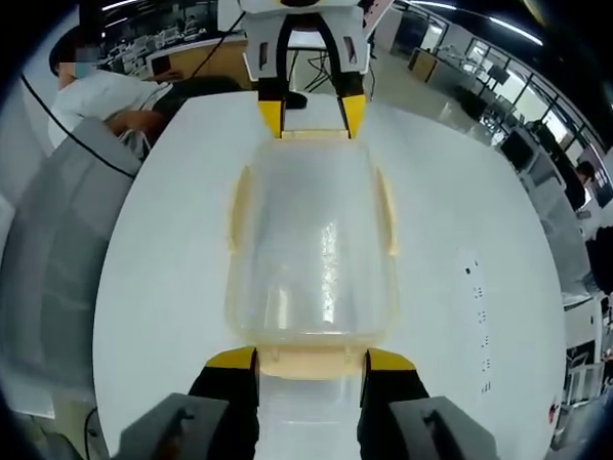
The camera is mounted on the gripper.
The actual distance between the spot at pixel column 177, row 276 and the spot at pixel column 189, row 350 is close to 9.4 centimeters.
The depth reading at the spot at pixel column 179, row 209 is 27.9 centimeters.
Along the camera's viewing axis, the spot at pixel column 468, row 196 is 38.3 centimeters out.
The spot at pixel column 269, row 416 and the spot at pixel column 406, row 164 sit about 47.1 centimeters from each other.
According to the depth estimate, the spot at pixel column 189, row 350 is 19.0 centimeters from the camera.
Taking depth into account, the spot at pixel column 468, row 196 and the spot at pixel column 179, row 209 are 56.3 centimeters apart.
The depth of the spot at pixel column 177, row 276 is 23.2 centimeters.
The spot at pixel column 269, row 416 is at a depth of 16.5 centimeters.
